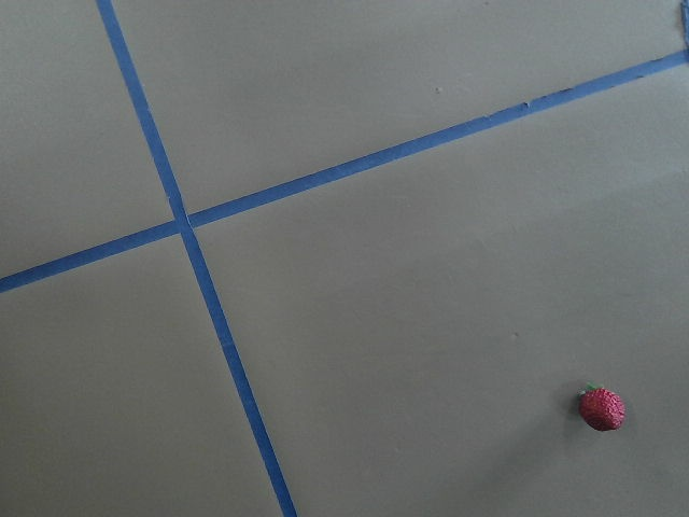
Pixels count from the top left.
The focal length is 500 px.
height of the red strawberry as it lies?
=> 3.1 centimeters
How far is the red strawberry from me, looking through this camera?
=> 35.8 centimeters
